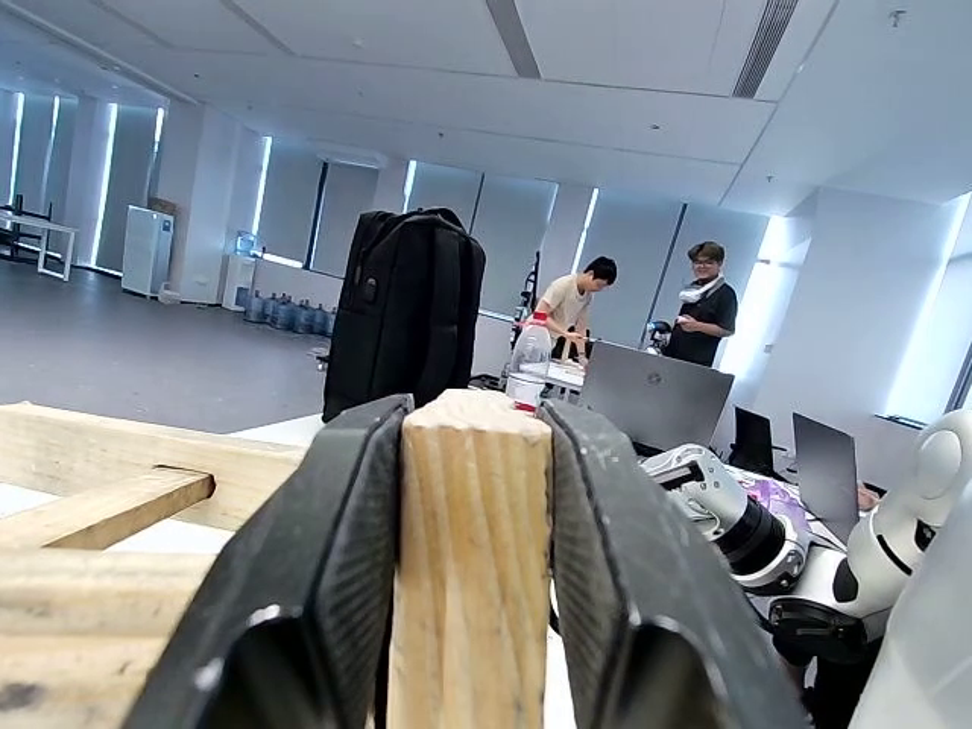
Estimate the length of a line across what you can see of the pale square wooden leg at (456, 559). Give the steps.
True size ≈ 2.7 cm
Edges: (398, 557), (547, 564)
Apparent size = sqrt((547 - 398)^2 + (564 - 557)^2) = 149 px
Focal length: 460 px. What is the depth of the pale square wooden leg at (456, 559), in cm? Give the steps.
Depth = focal length * true size / apparent size = 460 * 2.7 / 149 = 8.3 cm
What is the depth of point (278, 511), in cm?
6.3
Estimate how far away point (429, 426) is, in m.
0.079
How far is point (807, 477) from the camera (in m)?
1.030
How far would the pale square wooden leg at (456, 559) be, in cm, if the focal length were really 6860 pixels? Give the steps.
Depth = focal length * true size / apparent size = 6860 * 2.7 / 149 = 124.3 cm
